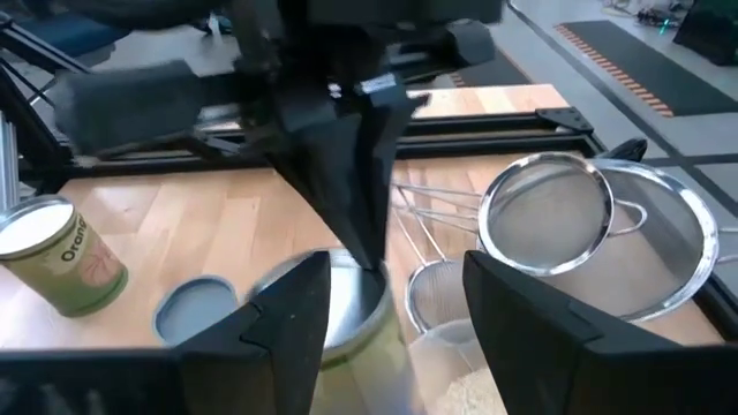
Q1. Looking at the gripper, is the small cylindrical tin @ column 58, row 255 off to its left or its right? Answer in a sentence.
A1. It's left for the small cylindrical tin @ column 58, row 255.

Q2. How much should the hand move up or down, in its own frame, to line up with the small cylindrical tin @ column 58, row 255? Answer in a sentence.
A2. It's 93 mm down.

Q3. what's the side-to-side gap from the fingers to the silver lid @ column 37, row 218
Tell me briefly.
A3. From here, 299 mm left.

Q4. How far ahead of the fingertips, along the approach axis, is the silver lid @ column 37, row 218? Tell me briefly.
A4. Close to 201 mm.

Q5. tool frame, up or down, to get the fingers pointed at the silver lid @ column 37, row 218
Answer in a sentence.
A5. It's down in the gripper's frame.

